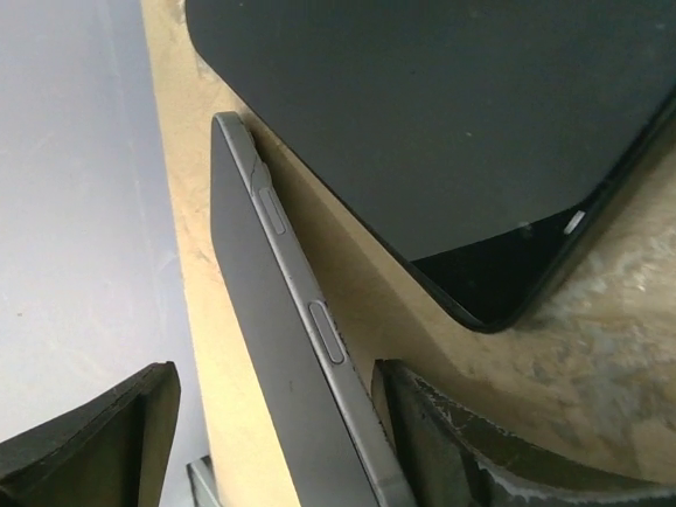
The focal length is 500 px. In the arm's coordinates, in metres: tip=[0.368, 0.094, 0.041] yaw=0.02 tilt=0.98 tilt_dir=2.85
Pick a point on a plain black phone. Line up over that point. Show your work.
Plain black phone: pixel (471, 113)
Where the gripper would land: (288, 365)
Error right in the picture: about 0.038 m
Error up in the picture: about 0.079 m
Picture right, in the arm's axes = (cos(yaw), sin(yaw)) = (cos(0.02), sin(0.02)) = (1.000, 0.020)
Picture up, in the arm's axes = (-sin(yaw), cos(yaw)) = (-0.020, 1.000)
Move = error right * picture right + error up * picture up = 0.038 * (1.000, 0.020) + 0.079 * (-0.020, 1.000) = (0.036, 0.080) m
New position = tip + move = (0.368, 0.094) + (0.036, 0.080) = (0.404, 0.174) m
Distance to move = sqrt(0.036^2 + 0.080^2) = 0.088 m
Lined up to begin with (within 0.02 m)? 0.088 >= 0.02, so no
